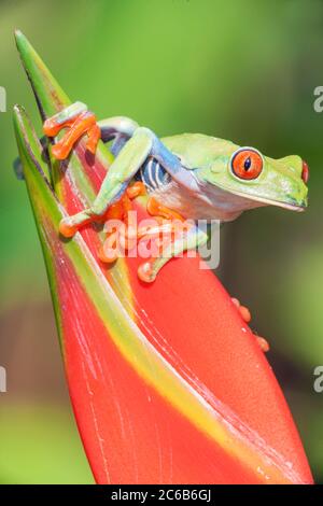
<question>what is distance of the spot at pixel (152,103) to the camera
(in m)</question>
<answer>roughly 0.368m</answer>
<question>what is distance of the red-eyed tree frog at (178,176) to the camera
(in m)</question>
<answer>roughly 0.281m</answer>
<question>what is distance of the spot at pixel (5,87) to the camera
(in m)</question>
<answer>roughly 0.383m</answer>
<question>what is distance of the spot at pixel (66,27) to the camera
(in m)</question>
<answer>roughly 0.383m</answer>
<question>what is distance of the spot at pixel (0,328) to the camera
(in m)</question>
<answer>roughly 0.382m</answer>
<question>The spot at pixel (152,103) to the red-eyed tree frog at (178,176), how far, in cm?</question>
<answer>roughly 9.2cm</answer>
